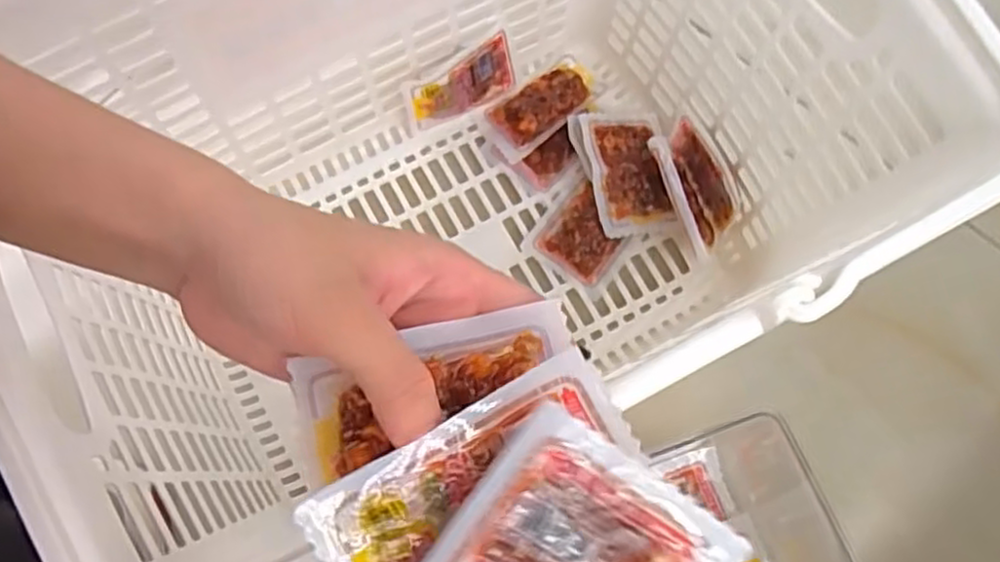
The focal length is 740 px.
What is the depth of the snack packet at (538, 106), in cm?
54.5
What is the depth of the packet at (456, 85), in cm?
53.2
